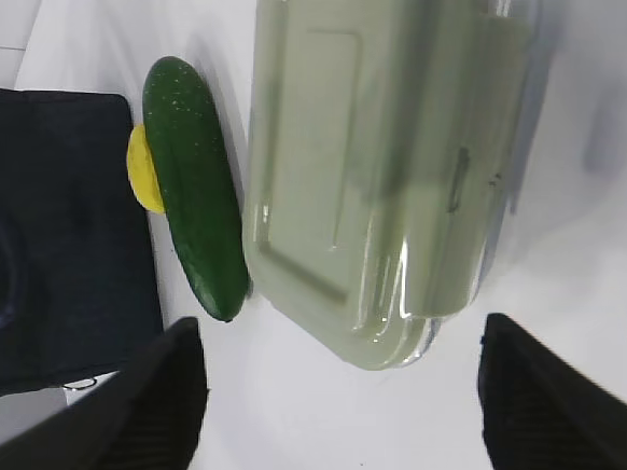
if the gripper stays where it is, does the lunch box at (374, 174) have to go left to line up with it? Return JSON.
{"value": true}
I need the cucumber lined up with the gripper without moving the gripper. Should I move it left or right, as it appears in the image? Return JSON.
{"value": "right"}
Seen from the camera, does the cucumber appear farther or closer than the lunch box at (374, 174)? Return JSON.
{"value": "farther"}
